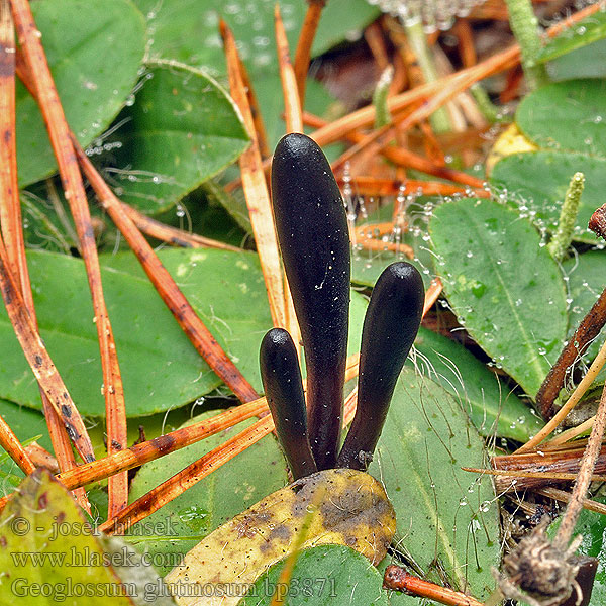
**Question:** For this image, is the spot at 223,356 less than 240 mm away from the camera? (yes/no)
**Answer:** Yes

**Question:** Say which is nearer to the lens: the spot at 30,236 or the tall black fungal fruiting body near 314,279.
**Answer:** The tall black fungal fruiting body near 314,279

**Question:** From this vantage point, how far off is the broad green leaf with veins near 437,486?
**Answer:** 105 mm

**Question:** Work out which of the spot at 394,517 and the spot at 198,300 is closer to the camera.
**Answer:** The spot at 394,517

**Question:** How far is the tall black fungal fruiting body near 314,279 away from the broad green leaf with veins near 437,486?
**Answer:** 26 mm

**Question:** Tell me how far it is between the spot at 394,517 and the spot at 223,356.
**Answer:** 29 mm

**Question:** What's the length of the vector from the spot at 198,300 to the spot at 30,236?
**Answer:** 25 mm

